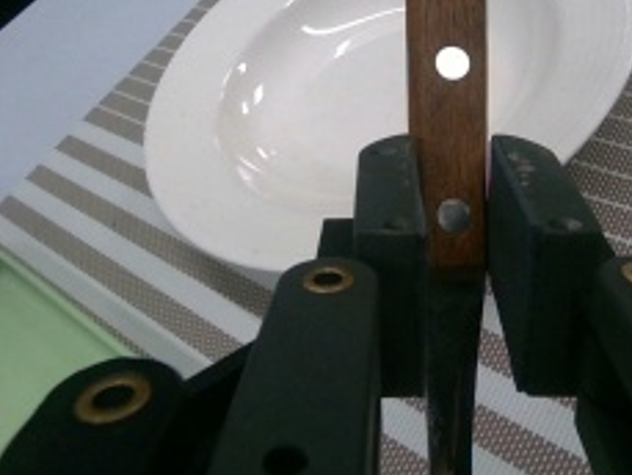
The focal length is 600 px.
Q: Pick the farther one: the point at (205, 321) or the point at (147, 6).
A: The point at (147, 6).
Q: please estimate depth for the point at (376, 111)
Roughly is fine.
A: Around 26 centimetres.
Q: Estimate the distance from the camera to the point at (194, 103). Roughly is fine.
A: Around 28 centimetres.
Q: The point at (125, 302) — depth? Roughly is fine.
A: Around 28 centimetres.
Q: Could you estimate how far the point at (247, 31) is from the camera? Roughly is fine.
A: Around 30 centimetres.
Q: Is the point at (147, 316) more distant from the camera than 12 centimetres?
A: Yes.
Q: Between the point at (205, 321) and the point at (125, 302), what's the distance? Roughly is fine.
A: Around 5 centimetres.
